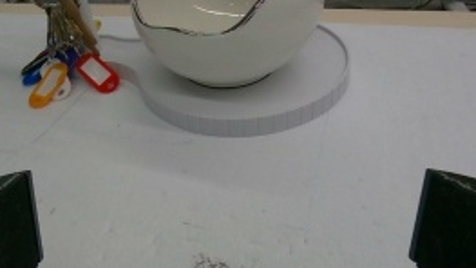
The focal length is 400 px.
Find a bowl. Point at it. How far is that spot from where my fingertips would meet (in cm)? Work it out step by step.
Where the fingertips would meet: pixel (213, 192), depth ≈ 11.2 cm
Bowl: pixel (225, 15), depth ≈ 32.2 cm
Ahead = object depth - fingertip depth = 32.2 - 11.2 = 21.0 cm
Right of the fingertips ≈ 2.6 cm
Down from the fingertips ≈ -13.3 cm
Distance = √(ahead² + right² + down²) = √(21.0² + 2.6² + (-13.3)²) = 25.0 cm
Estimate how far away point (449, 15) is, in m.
0.38
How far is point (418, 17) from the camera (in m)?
0.38
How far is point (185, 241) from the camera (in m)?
0.21
